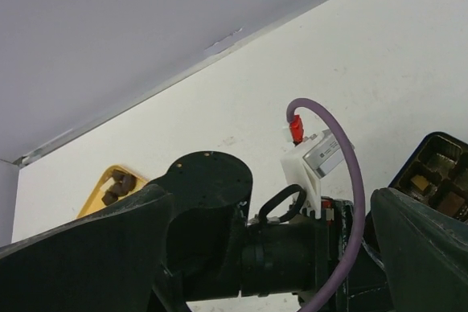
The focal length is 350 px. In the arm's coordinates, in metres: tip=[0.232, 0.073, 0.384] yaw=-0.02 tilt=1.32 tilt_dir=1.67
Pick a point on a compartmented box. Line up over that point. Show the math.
Compartmented box: pixel (450, 176)
Going straight down, the gripper lands at: (387, 269)
Offset right in the image ≈ 0.098 m
Offset up in the image ≈ 0.110 m
Image right, in the arm's axes = (cos(yaw), sin(yaw)) = (cos(-0.02), sin(-0.02)) = (1.000, -0.020)
Image up, in the arm's axes = (-sin(yaw), cos(yaw)) = (0.020, 1.000)
Move = offset right × image right + offset up × image up = 0.098 × (1.000, -0.020) + 0.110 × (0.020, 1.000) = (0.100, 0.108) m
Goal = tip + move = (0.232, 0.073) + (0.100, 0.108) = (0.332, 0.181) m
Distance to move = √(0.100² + 0.108²) = 0.147 m
Lined up before moving (within 0.02 m)? 0.147 ≥ 0.02, so no
